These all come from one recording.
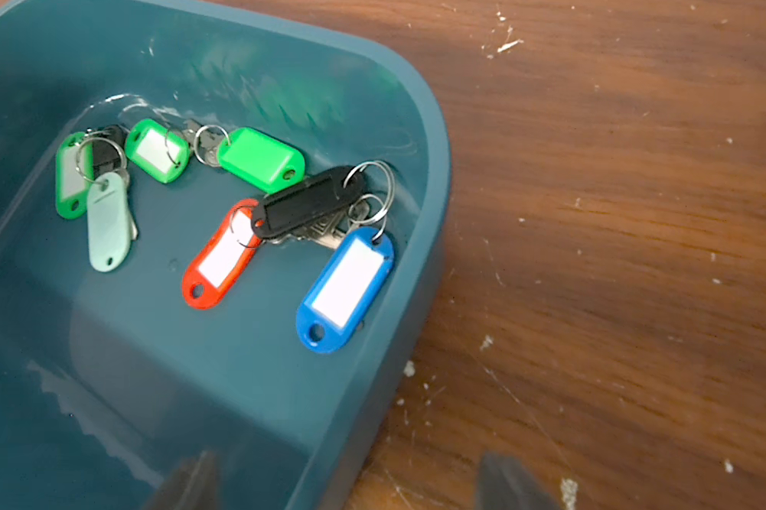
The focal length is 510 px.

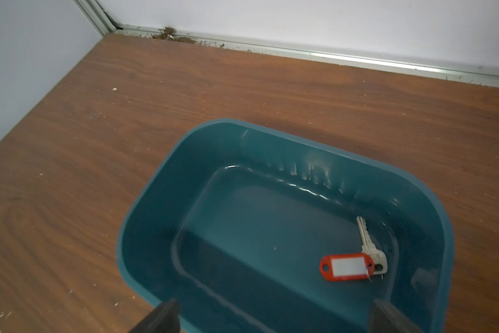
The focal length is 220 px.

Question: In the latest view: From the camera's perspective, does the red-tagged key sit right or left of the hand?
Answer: Right

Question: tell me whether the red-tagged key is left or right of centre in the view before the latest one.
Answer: Left

